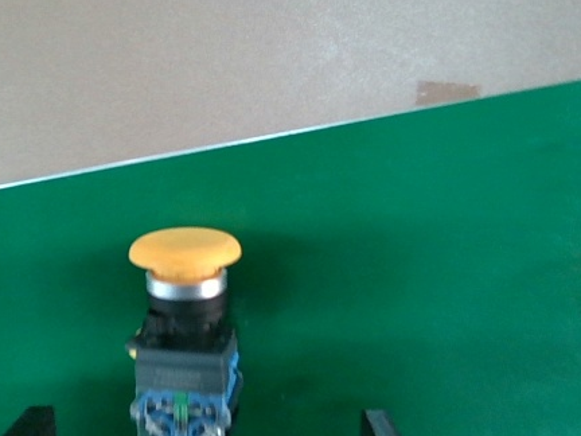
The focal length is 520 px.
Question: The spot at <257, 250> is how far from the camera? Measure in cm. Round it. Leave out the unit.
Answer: 19

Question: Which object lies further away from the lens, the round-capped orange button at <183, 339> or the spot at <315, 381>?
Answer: spot at <315, 381>

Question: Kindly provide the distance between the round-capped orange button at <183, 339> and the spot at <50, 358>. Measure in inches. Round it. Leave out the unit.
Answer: 3

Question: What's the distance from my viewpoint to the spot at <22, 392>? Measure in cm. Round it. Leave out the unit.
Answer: 20

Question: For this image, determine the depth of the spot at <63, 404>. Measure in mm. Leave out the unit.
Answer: 204

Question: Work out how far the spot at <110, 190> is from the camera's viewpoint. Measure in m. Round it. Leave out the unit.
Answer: 0.19

